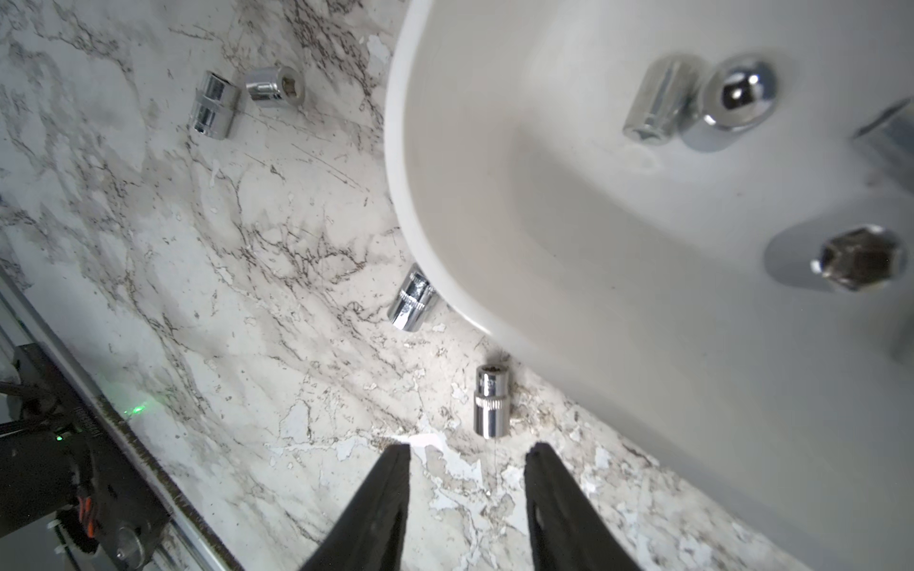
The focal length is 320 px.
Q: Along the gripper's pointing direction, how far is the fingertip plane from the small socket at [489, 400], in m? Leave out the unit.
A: 0.035
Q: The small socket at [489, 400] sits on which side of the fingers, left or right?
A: right
